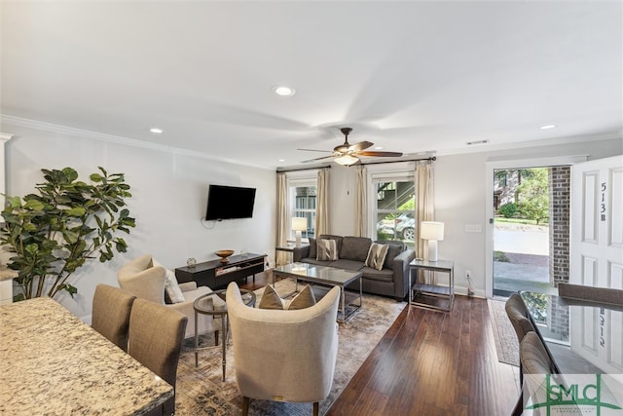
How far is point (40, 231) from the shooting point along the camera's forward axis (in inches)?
113

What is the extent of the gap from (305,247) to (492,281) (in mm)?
3283

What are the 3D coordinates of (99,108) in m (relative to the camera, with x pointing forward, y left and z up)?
(2.53, 2.11, 0.99)

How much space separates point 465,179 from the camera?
4371 millimetres

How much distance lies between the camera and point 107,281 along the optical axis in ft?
11.5

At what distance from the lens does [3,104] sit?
7.95 feet

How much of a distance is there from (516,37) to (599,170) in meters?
2.99

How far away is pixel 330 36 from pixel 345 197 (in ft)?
13.9

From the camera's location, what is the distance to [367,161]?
5160 millimetres

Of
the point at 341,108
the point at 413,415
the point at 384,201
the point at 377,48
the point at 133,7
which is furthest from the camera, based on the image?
the point at 384,201

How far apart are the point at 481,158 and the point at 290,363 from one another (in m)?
4.38

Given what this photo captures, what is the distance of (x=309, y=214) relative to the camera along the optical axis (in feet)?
21.2

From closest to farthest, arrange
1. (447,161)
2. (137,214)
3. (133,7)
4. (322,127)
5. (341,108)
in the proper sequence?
(133,7) → (341,108) → (322,127) → (137,214) → (447,161)

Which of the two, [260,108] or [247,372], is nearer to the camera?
[247,372]

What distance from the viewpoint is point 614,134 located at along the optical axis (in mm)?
3393

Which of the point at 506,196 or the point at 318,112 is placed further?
the point at 506,196

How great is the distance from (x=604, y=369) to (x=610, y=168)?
116 inches

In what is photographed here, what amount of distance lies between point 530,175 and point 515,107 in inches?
149

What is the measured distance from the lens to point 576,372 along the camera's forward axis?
1.28 m

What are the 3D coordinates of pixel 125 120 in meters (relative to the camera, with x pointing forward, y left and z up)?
(2.87, 2.11, 0.99)

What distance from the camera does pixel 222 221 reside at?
5.17m

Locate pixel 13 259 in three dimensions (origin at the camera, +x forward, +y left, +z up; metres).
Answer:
(2.59, 3.04, -0.53)
